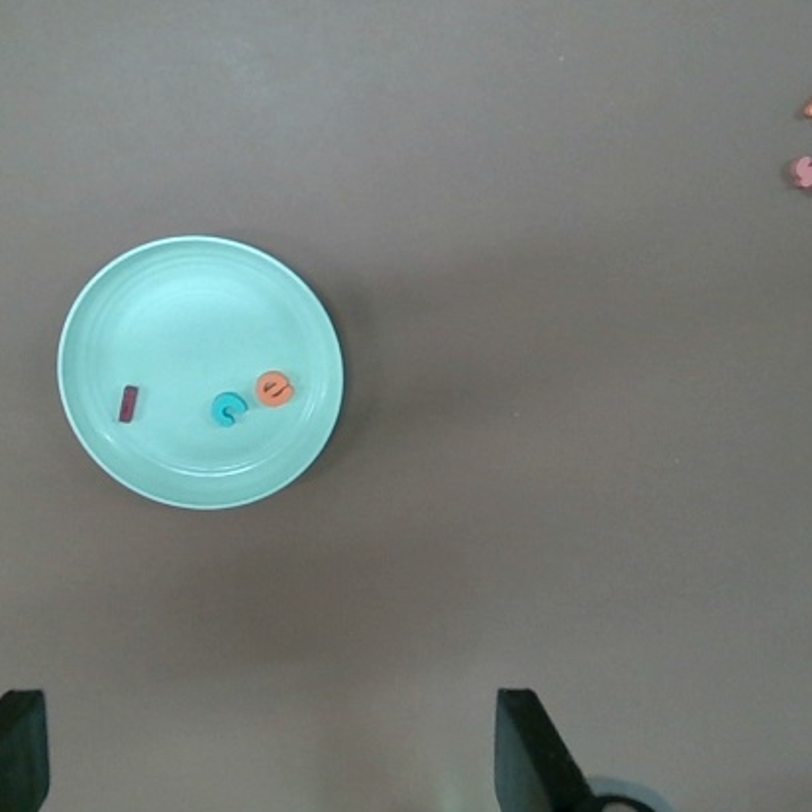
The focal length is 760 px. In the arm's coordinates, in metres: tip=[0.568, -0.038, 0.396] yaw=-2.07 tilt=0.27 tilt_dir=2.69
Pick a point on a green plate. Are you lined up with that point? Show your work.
Green plate: at (179, 303)
Where the gripper would land: (297, 315)
Error right in the image ≈ -0.083 m
Error up in the image ≈ 0.010 m
Image right, in the arm's axes = (cos(yaw), sin(yaw)) = (cos(-2.07), sin(-2.07)) = (-0.479, -0.878)
Image up, in the arm's axes = (-sin(yaw), cos(yaw)) = (0.878, -0.479)
Move = error right * image right + error up * image up = -0.083 * (-0.479, -0.878) + 0.010 * (0.878, -0.479) = (0.049, 0.068) m
Target = tip + move = (0.568, -0.038) + (0.049, 0.068) = (0.617, 0.030) m
Length of the move = sqrt(0.049^2 + 0.068^2) = 0.084 m
Lined up (within 0.02 m)? 0.084 >= 0.02, so no
